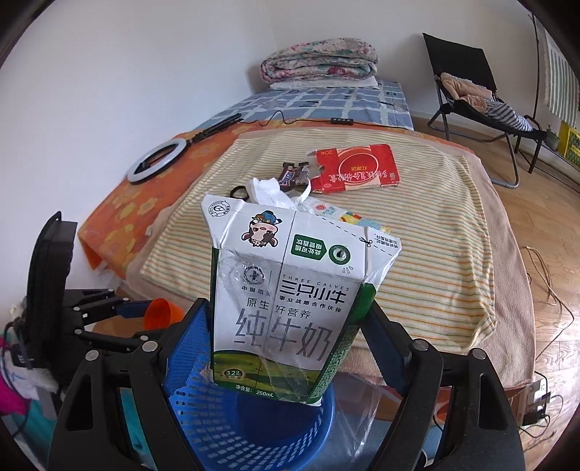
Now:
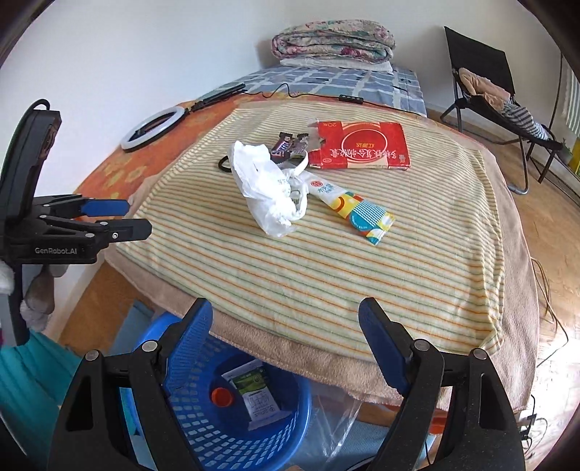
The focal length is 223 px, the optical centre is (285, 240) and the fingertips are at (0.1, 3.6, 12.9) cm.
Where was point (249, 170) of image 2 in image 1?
[267, 202]
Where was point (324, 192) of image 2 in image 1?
[328, 214]
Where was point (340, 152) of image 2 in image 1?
[337, 177]
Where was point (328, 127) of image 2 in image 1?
[326, 155]
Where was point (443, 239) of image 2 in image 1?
[434, 243]
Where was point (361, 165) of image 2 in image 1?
[357, 186]
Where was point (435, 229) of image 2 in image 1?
[426, 235]
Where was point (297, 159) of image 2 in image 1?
[301, 187]
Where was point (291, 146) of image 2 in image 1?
[295, 175]
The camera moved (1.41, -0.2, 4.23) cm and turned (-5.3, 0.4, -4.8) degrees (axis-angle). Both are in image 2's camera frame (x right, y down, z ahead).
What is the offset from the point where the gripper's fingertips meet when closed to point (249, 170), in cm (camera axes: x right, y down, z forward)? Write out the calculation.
Same point in image 1: (267, 202)
Lens distortion: too large to triangulate
Depth ≈ 17.4 cm
Right of the camera ≈ -3.0 cm
Down from the camera ≈ -5.8 cm
From the fingertips = (right, down, depth) - fingertips = (-3.0, -5.8, 17.4) - (0.1, 3.6, 12.9) = (-3.1, -9.4, 4.5) cm
If I closed now, would that point be between the fingertips? no
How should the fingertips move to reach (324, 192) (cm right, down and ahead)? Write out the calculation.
Same point in image 1: (328, 214)
Lens distortion: small
Corrected for the turn = (328, 214) rotated by (5.3, -0.4, 4.8) degrees = (330, 197)
Parallax in x = 330 - 324 = 6 px, too small to triangulate
Depth ≈ 25.3 cm
Right of the camera ≈ 4.5 cm
Down from the camera ≈ -5.6 cm
From the fingertips = (right, down, depth) - fingertips = (4.5, -5.6, 25.3) - (0.1, 3.6, 12.9) = (4.4, -9.2, 12.4) cm
If I closed now, would that point be between the fingertips? no
